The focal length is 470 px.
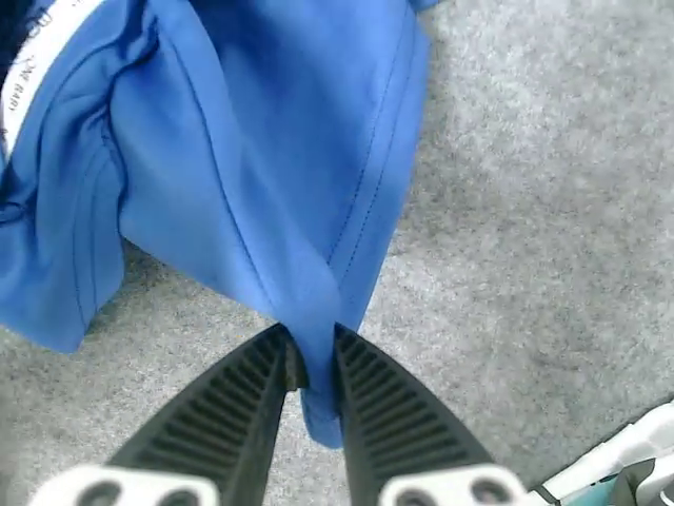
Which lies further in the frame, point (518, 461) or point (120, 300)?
point (518, 461)

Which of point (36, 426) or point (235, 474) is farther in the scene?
point (36, 426)

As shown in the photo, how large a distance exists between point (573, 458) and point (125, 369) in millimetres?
239

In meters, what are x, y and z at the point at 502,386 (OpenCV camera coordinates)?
(0.081, 0.069, 0.249)

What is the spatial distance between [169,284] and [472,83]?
0.17m

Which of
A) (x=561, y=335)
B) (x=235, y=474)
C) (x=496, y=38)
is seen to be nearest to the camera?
(x=235, y=474)

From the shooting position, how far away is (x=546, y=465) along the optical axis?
26.0cm

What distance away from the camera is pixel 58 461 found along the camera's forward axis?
0.24 meters

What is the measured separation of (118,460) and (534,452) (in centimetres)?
23.8

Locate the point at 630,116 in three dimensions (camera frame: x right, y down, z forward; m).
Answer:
(0.134, -0.065, 0.227)

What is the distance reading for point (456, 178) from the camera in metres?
0.23

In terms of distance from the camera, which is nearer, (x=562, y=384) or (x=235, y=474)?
(x=235, y=474)

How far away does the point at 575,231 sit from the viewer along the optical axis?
0.23 metres

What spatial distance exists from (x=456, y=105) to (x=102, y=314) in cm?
19.2

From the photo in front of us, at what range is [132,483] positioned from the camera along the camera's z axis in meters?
0.07

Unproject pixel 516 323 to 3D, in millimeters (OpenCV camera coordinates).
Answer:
(86, 35, 242)

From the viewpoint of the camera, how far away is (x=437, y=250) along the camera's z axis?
0.23 meters

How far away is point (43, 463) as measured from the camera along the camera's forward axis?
0.783ft

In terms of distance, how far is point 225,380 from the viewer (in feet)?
0.34

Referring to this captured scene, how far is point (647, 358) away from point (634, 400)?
0.02 metres

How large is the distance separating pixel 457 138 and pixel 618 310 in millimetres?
123

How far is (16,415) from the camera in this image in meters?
0.23

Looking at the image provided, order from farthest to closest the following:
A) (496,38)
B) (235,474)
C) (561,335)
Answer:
(561,335)
(496,38)
(235,474)
